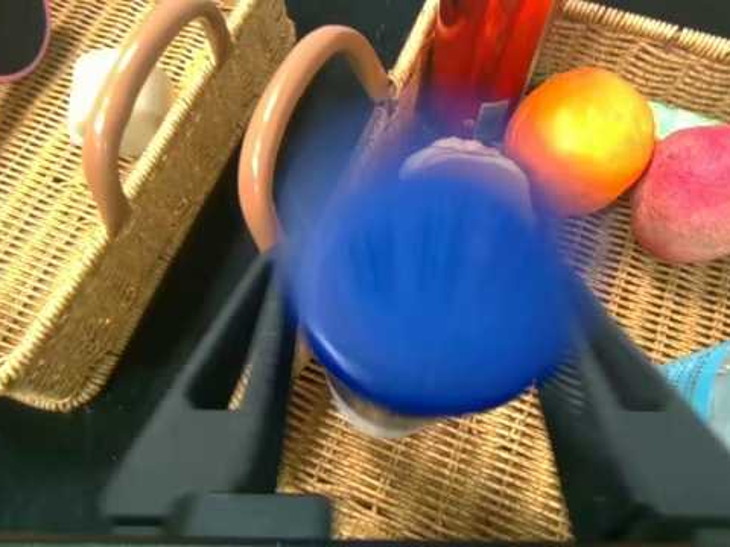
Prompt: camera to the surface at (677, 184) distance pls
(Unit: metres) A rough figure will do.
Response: around 0.24 metres

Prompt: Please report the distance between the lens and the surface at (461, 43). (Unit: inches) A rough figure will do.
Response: around 10 inches

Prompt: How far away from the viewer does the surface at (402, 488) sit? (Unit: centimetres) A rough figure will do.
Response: around 24 centimetres

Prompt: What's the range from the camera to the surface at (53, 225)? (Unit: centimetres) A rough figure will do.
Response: around 30 centimetres

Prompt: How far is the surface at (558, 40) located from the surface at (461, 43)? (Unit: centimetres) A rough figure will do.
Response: around 9 centimetres

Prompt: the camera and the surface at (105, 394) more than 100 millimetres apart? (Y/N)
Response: Y

